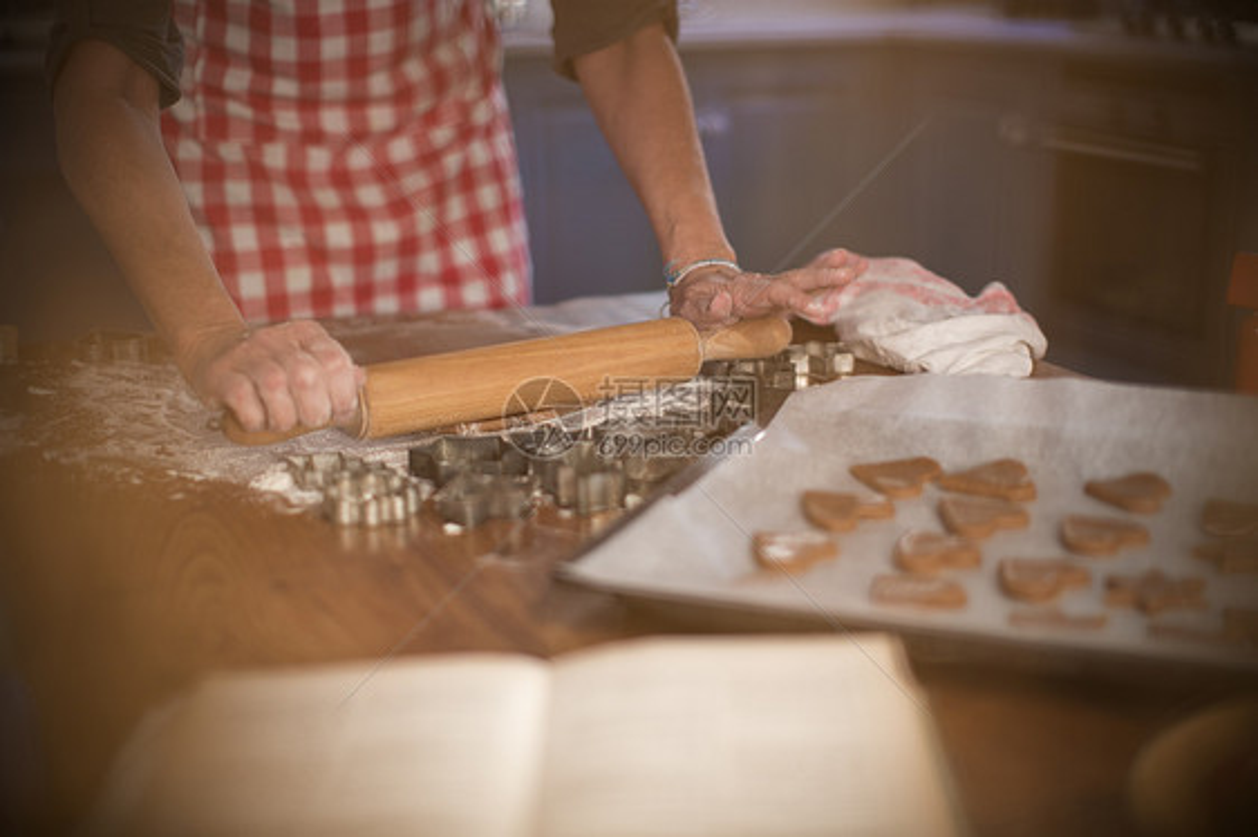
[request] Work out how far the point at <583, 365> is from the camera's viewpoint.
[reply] 4.4 feet.
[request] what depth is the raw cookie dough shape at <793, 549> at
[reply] 3.5 feet.
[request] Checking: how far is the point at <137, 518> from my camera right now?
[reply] 3.9 feet.
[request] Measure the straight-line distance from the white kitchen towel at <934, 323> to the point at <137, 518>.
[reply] 2.1 feet.
